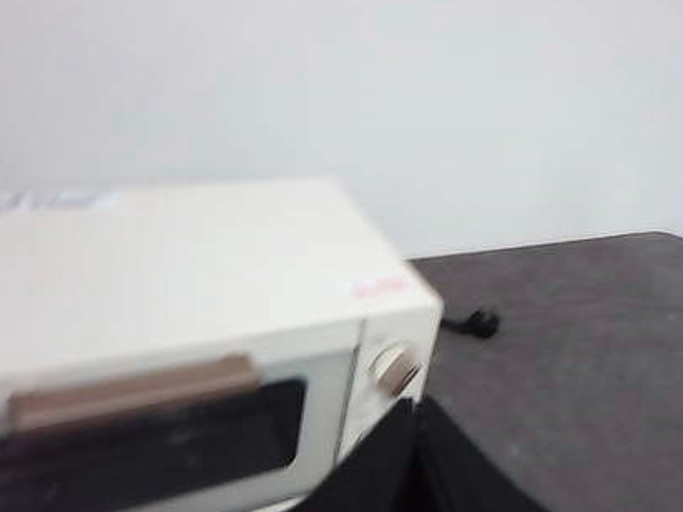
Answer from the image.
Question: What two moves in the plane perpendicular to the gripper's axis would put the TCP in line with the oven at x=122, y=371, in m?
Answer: 0.169 meters to the left, 0.135 meters down.

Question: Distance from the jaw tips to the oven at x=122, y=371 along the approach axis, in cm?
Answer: 28.1 centimeters.

